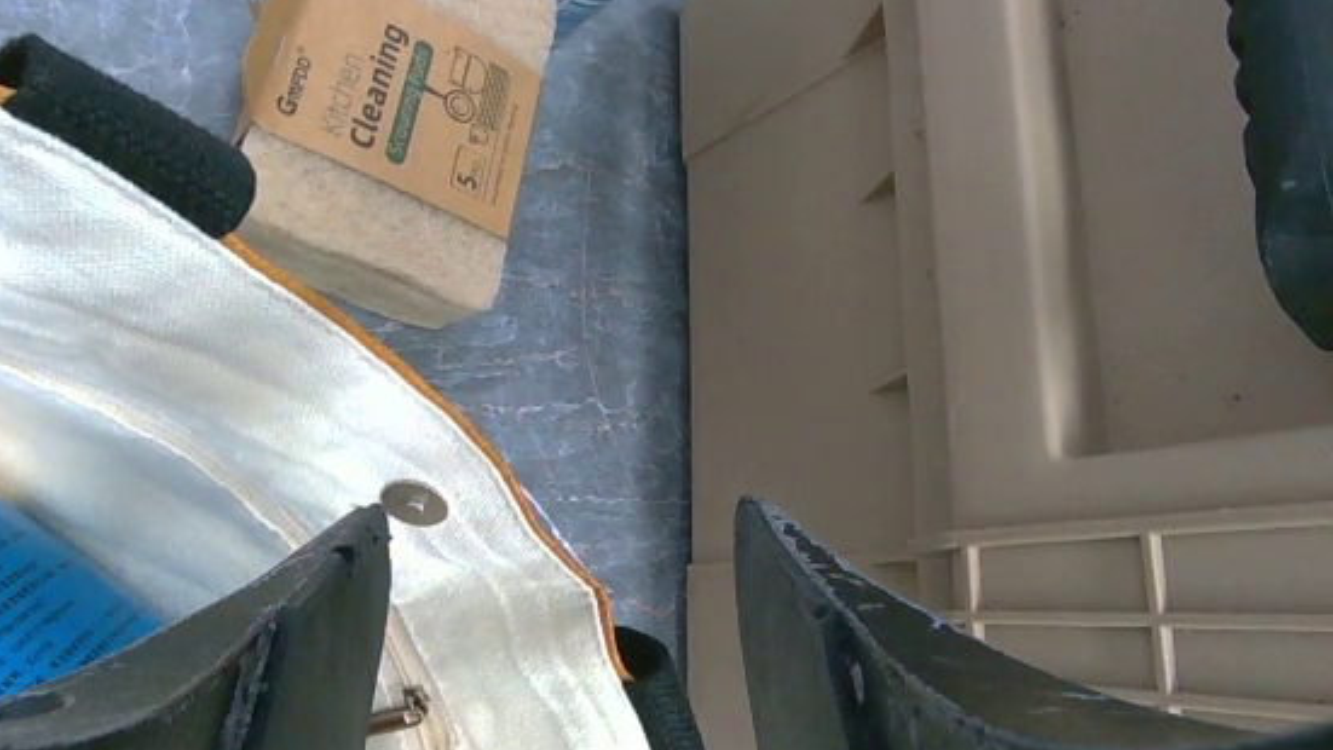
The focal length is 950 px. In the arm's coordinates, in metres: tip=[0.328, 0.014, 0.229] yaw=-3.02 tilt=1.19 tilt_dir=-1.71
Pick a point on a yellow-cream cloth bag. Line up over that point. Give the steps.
Yellow-cream cloth bag: pixel (8, 318)
Spot straight below the gripper: (222, 594)
Gap right in the picture ≈ -0.078 m
Gap up in the picture ≈ 0.031 m
Picture right, in the arm's axes = (cos(yaw), sin(yaw)) = (cos(-3.02), sin(-3.02)) = (-0.993, -0.121)
Picture up, in the arm's axes = (-sin(yaw), cos(yaw)) = (0.121, -0.993)
Move = gap right · picture right + gap up · picture up = -0.078 · (-0.993, -0.121) + 0.031 · (0.121, -0.993) = (0.081, -0.021) m
Goal = tip + move = (0.328, 0.014) + (0.081, -0.021) = (0.409, -0.007) m
Distance to move = √(0.081² + (-0.021)²) = 0.084 m
Already lined up (within 0.02 m)? 0.084 ≥ 0.02, so no
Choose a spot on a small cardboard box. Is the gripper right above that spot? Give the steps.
Small cardboard box: pixel (361, 76)
Spot straight below the gripper: (222, 594)
Gap right in the picture ≈ 0.019 m
Gap up in the picture ≈ 0.178 m
Picture right, in the arm's axes = (cos(yaw), sin(yaw)) = (cos(-3.02), sin(-3.02)) = (-0.993, -0.121)
Picture up, in the arm's axes = (-sin(yaw), cos(yaw)) = (0.121, -0.993)
Move = gap right · picture right + gap up · picture up = 0.019 · (-0.993, -0.121) + 0.178 · (0.121, -0.993) = (0.003, -0.179) m
Goal = tip + move = (0.328, 0.014) + (0.003, -0.179) = (0.331, -0.165) m
Distance to move = √(0.003² + (-0.179)²) = 0.179 m
Lined up (within 0.02 m)? 0.179 ≥ 0.02, so no
